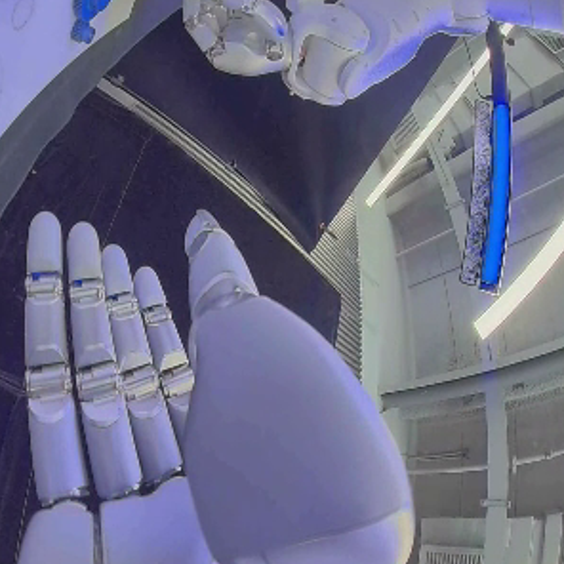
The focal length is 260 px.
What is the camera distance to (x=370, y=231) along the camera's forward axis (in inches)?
112.33

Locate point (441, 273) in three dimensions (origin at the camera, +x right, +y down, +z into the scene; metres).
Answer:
(1.945, -0.123, 2.880)

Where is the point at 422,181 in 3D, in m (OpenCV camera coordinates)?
(2.019, -1.157, 3.387)

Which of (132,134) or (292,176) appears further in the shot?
(292,176)

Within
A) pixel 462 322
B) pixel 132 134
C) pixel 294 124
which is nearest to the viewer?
pixel 132 134

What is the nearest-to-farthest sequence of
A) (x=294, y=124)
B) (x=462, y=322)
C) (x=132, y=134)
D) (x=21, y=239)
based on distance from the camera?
(x=21, y=239) → (x=132, y=134) → (x=294, y=124) → (x=462, y=322)

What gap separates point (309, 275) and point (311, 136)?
58.7 cm

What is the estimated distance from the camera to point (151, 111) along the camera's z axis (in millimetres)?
1042

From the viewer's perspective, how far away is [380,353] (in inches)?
93.63

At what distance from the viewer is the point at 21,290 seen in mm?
469

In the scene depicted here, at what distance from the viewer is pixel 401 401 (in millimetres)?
2363

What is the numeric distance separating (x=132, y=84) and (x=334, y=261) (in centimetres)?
151.9

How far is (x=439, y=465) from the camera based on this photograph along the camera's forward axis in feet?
7.724

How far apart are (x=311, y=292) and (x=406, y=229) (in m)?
2.595

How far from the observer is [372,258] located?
2707mm

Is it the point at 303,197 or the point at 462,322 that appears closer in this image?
the point at 303,197

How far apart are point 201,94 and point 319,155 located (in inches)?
25.66

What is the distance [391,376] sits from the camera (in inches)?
96.63

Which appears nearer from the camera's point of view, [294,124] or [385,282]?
[294,124]

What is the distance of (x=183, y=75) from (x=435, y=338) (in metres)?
3.041

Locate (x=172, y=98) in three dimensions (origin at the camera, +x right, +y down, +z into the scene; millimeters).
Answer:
(-485, -718, 1046)

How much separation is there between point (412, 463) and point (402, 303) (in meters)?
1.530

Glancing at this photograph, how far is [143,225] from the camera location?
789 mm
